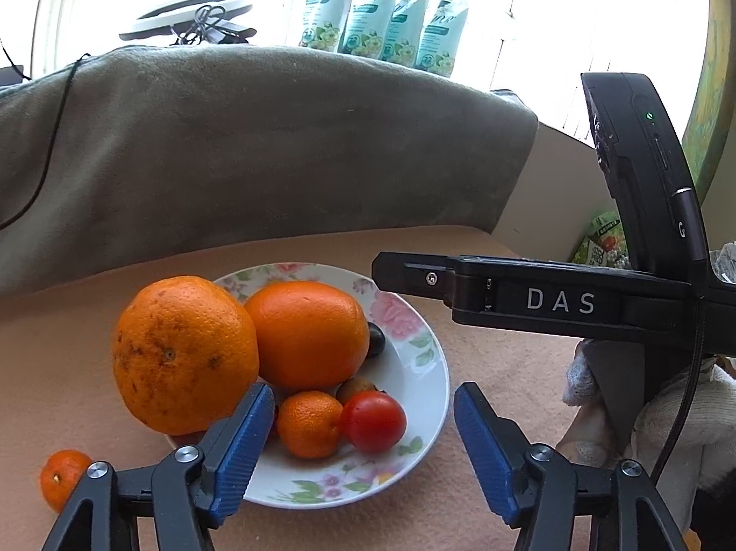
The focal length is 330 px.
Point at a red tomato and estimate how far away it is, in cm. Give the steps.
Pixel: (373, 421)
Opposite edges: (351, 444), (393, 398)
Size in the image = √((393 - 351)² + (444 - 398)²) = 62 px
Physical size ≈ 3.0 cm
Distance = focal length × physical size / size in the image = 330 × 3.0 / 62 = 16.0 cm
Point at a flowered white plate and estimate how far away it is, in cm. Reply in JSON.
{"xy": [424, 374], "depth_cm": 20.0}
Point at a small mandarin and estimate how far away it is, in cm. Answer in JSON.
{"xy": [309, 424], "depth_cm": 15.0}
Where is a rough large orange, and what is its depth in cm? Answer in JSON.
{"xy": [183, 352], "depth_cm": 11.4}
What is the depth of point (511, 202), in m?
0.430
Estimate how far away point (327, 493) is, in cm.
13.1
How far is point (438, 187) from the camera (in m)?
0.347
